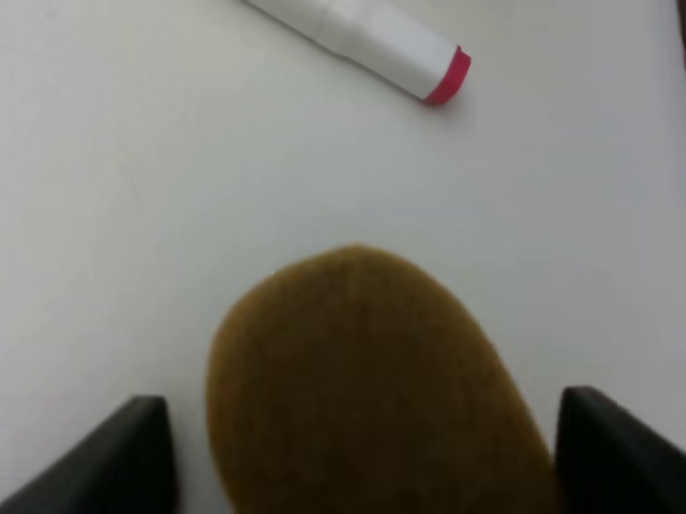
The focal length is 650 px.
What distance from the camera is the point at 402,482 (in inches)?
4.25

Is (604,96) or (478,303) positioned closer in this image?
(478,303)

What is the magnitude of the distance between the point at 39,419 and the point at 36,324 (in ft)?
0.058

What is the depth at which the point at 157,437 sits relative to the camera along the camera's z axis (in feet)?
0.392

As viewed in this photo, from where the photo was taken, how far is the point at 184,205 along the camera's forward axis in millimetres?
140

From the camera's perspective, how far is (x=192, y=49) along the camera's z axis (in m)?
0.146

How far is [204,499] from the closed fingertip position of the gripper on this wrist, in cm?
3.8

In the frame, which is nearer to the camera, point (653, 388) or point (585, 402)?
point (585, 402)

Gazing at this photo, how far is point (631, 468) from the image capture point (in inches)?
4.07

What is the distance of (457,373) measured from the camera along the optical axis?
121 millimetres

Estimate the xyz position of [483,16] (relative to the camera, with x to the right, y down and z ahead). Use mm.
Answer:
(37, -65, 177)

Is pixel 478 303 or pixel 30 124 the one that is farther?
pixel 478 303

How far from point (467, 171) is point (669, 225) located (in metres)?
0.066

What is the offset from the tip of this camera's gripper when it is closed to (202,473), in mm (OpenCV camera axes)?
(-32, 14, 13)

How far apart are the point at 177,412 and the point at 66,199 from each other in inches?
1.90

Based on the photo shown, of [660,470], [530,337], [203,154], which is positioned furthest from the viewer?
[530,337]

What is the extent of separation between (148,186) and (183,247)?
0.015 meters

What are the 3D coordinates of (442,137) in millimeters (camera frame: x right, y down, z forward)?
(24, -31, 166)

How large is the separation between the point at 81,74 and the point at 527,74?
0.113 m

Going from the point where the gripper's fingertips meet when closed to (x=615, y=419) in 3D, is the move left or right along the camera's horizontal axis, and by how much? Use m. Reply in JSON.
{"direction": "right", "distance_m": 0.043}

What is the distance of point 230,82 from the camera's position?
0.486ft

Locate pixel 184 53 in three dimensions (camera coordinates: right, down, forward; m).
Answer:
(-0.036, -0.045, 0.146)

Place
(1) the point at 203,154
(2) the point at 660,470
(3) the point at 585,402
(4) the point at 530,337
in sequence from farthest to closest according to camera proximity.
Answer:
(4) the point at 530,337, (1) the point at 203,154, (3) the point at 585,402, (2) the point at 660,470

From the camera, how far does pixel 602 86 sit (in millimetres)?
187

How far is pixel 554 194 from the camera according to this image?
0.175m

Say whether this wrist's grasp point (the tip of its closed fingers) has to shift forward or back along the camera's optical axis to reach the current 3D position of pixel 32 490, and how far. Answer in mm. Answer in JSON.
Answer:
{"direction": "back", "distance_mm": 32}

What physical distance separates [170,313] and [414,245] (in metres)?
0.059
